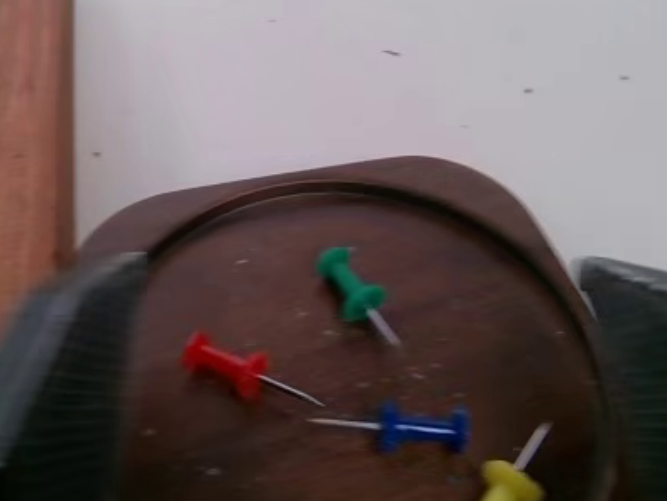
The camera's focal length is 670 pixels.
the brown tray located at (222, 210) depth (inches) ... 5.4
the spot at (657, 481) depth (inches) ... 3.3
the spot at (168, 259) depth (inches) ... 5.1
